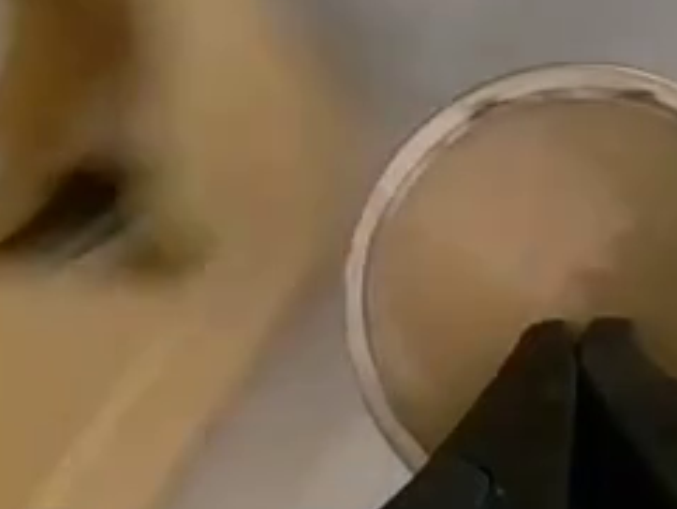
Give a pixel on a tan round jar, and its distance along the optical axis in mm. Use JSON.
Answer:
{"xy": [582, 265], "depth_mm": 109}

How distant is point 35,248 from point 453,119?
96 mm

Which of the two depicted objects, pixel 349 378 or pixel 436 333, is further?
pixel 349 378

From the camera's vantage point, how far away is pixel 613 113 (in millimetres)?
108

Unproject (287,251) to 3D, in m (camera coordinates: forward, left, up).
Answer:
(0.232, 0.012, 0.001)

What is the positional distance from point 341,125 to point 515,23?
0.051 meters

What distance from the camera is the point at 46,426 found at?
0.251 meters

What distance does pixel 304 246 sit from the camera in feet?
0.767

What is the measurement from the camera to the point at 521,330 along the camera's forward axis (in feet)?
0.363

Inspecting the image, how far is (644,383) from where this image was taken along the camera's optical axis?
8.5cm

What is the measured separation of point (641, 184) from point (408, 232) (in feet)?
0.097

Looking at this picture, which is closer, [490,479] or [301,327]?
[490,479]

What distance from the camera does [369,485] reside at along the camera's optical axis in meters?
0.228

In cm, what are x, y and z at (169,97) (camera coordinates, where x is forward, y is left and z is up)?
(12.9, 2.2, 2.2)

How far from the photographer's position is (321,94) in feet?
0.780

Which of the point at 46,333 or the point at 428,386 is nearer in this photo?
the point at 428,386

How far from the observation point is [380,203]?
0.115 m
